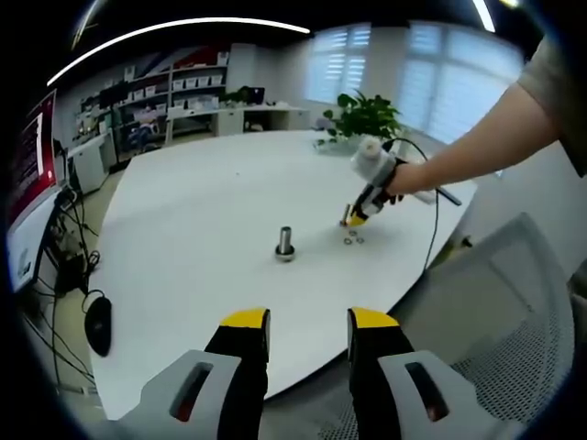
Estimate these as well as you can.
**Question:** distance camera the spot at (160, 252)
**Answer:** 12.4 inches

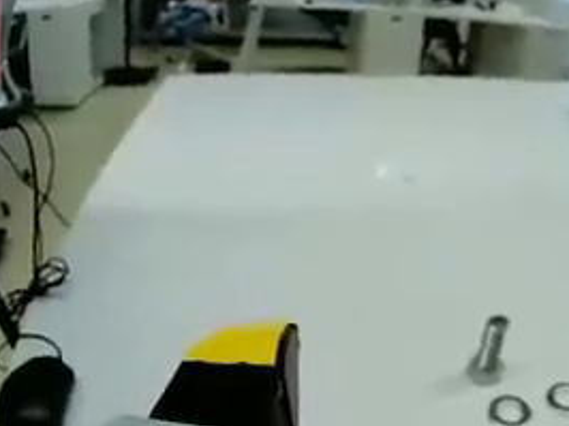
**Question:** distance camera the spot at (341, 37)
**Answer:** 199.2 inches

